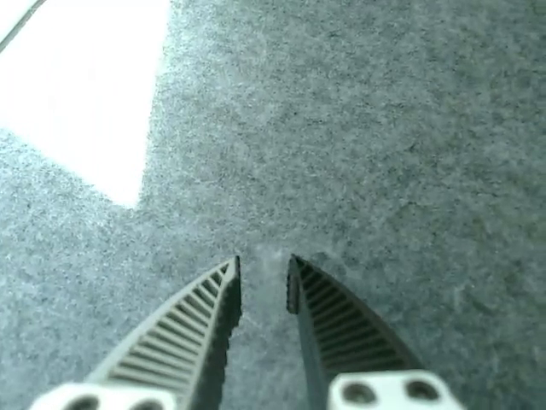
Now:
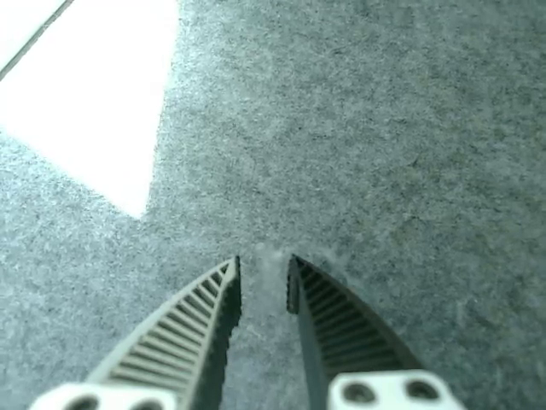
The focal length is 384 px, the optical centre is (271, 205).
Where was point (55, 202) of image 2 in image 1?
[46, 190]
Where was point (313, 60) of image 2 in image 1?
[308, 43]
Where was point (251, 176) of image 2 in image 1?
[245, 162]
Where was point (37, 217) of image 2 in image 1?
[28, 206]
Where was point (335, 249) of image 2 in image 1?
[331, 236]
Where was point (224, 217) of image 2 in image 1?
[219, 204]
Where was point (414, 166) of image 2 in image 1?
[411, 150]
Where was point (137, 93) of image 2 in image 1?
[129, 79]
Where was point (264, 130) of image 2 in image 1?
[259, 115]
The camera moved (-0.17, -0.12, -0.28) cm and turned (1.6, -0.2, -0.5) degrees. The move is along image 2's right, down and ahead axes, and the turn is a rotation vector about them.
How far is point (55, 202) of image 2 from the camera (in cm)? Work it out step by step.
In image 1: (46, 190)
Lens distortion: small
Without the rotation = (46, 190) rotated by (-1.6, 0.2, 0.5) degrees = (48, 199)
Disparity in x = 48 - 55 = -7 px, too small to triangulate
Depth ≈ 20.2 cm
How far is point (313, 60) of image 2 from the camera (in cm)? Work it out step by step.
In image 1: (308, 43)
Lens distortion: small
Without the rotation = (308, 43) rotated by (-1.6, 0.2, 0.5) degrees = (310, 56)
Disparity in y = 56 - 60 = -4 px, too small to triangulate
Depth ≈ 23.1 cm
